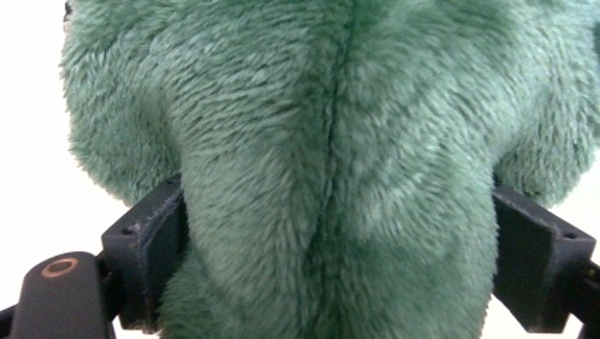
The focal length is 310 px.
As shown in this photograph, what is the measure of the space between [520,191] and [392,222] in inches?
1.89

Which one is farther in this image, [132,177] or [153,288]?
[132,177]

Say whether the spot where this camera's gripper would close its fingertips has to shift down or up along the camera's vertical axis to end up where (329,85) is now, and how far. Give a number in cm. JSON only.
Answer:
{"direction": "up", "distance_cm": 2.7}

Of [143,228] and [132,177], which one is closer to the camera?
[143,228]

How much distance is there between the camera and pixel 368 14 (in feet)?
0.23

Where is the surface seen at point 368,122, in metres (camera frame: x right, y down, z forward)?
(0.016, -0.011, 0.070)

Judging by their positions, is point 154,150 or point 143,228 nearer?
point 143,228

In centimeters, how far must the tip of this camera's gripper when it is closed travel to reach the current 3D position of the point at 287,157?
4.5

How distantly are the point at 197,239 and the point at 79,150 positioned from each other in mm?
45

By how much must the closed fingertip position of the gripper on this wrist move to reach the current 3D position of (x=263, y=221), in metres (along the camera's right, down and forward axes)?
(-0.018, 0.005, -0.041)

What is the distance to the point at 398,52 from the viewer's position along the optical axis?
70 mm

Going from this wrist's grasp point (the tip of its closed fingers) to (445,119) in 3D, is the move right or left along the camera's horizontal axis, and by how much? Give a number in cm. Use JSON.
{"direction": "right", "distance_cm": 2.4}

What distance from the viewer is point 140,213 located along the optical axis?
7.1 cm

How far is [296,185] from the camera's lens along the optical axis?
0.07m

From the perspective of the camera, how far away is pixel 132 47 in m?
0.08

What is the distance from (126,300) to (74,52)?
2.55 inches

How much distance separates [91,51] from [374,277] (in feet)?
0.30

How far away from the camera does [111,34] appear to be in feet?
0.26

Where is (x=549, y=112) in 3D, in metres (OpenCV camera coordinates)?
(0.068, -0.016, 0.082)

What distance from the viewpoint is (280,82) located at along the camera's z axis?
2.81 inches

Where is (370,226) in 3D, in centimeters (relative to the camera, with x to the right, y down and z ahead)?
(1.6, 1.3, 7.0)

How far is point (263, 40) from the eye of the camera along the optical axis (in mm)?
72

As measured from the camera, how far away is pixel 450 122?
7.1 cm

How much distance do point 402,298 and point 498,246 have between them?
0.097ft

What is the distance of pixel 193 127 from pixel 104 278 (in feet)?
0.13
